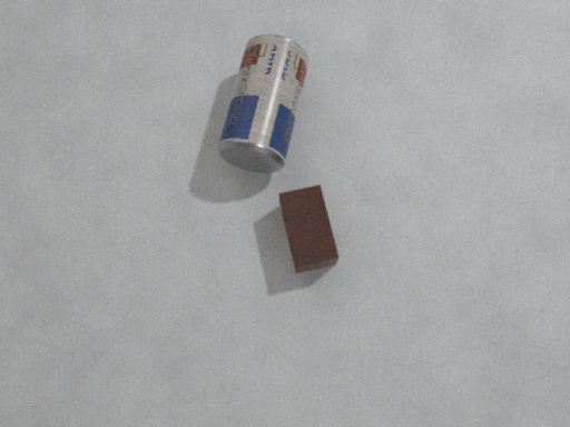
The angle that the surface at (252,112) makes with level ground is 6°.
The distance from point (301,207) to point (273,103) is 3.9 inches.
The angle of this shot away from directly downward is 16°.
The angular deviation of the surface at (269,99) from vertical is 73°.
